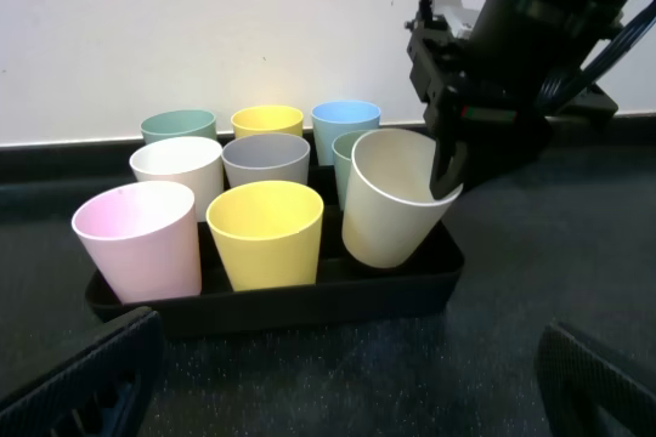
1. how far is the cream cup @ (392,200) from the tray @ (314,304) in real life
In millimetres, please. Roughly is fine. Spell it out.
Ninety millimetres.
2. check: width of the cream cup < 170 millimetres? Return a boolean.
True
3. Determine the length of the cream cup. In millimetres, please. Roughly is fine. Spell it out.
One hundred millimetres.
4. If I'm looking through this camera, how far away is the tray (millimetres)? Roughly is fine. Spell it out.
Two hundred sixty-nine millimetres.
